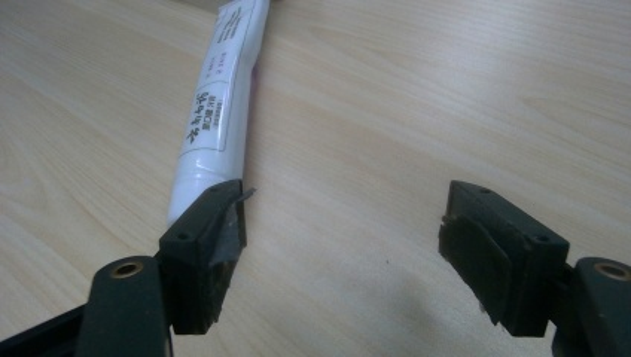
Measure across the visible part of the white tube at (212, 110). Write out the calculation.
Actual size ≈ 2.6 cm
Opposite edges: (192, 106), (246, 118)
Size in the image = √((246 - 192)² + (118 - 106)²) = 55 px
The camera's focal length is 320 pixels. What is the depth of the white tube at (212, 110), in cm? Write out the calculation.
Depth = focal length · actual size / size in the image = 320 · 2.6 / 55 = 15.1 cm
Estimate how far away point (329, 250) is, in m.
0.144
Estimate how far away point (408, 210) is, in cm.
15.2
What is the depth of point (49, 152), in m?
0.189
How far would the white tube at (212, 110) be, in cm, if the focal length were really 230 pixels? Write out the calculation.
Depth = focal length · actual size / size in the image = 230 · 2.6 / 55 = 10.9 cm
